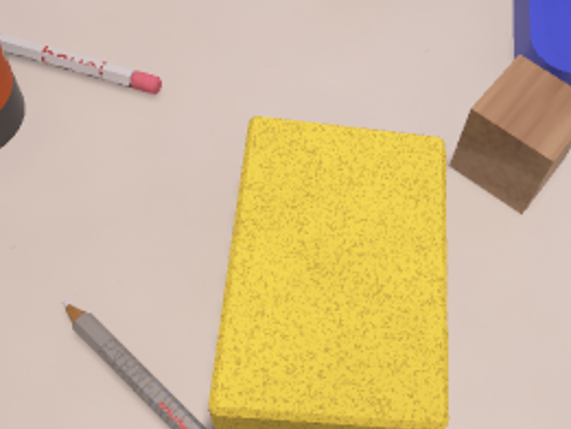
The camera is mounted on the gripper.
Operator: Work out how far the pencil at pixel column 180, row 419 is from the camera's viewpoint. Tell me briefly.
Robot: 22.0cm or so.
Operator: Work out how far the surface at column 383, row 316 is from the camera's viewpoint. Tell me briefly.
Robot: 21.7cm or so.
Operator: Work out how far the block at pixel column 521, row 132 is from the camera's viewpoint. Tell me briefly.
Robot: 24.8cm or so.
